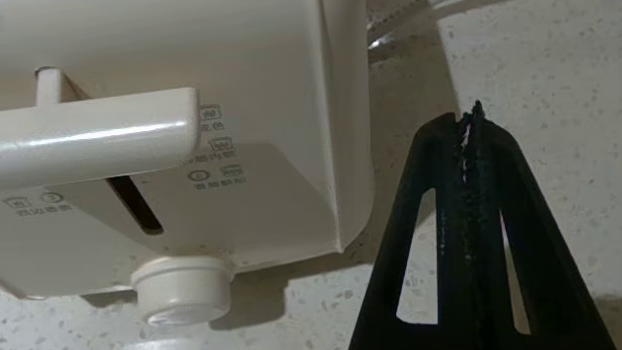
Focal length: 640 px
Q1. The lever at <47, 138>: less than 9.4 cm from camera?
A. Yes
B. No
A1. B

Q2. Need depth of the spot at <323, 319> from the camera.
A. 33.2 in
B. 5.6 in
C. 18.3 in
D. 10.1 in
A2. D

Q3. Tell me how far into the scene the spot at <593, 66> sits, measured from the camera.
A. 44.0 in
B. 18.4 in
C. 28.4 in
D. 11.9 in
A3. D

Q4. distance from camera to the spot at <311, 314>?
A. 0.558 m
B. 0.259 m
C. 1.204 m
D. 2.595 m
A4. B

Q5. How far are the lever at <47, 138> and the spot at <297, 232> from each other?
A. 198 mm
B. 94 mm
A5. B

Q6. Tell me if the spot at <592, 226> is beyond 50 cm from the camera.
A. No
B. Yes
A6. A

